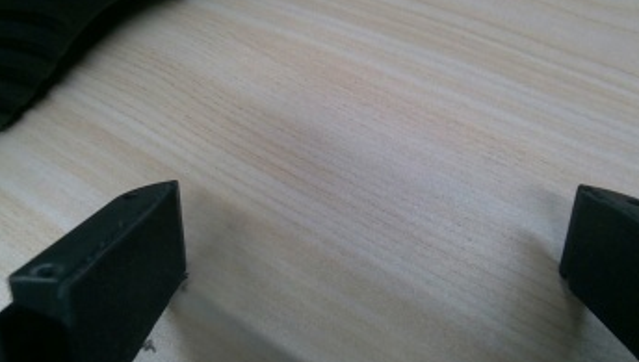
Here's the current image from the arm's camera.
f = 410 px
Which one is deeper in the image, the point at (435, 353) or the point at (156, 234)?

the point at (435, 353)

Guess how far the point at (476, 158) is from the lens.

about 0.117 m

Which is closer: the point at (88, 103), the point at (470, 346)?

the point at (470, 346)

